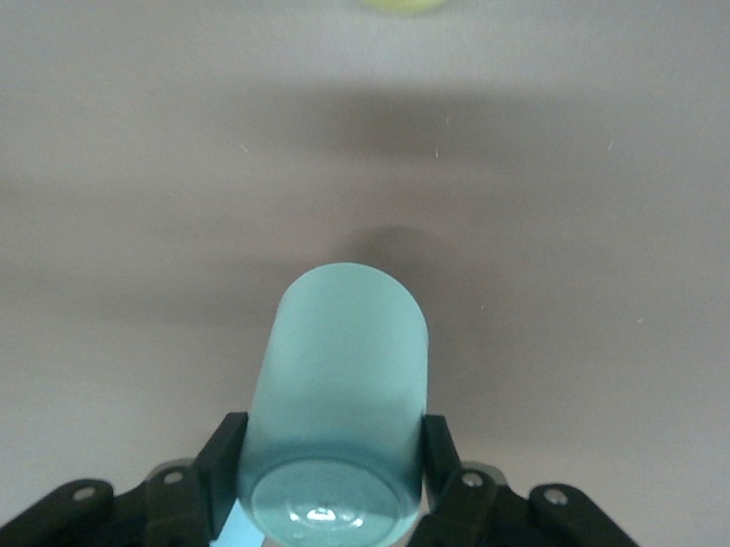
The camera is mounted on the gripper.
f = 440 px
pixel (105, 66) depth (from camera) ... 239 millimetres
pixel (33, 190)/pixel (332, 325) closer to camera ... pixel (332, 325)
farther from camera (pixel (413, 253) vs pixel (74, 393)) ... pixel (74, 393)
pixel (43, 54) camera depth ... 239 millimetres
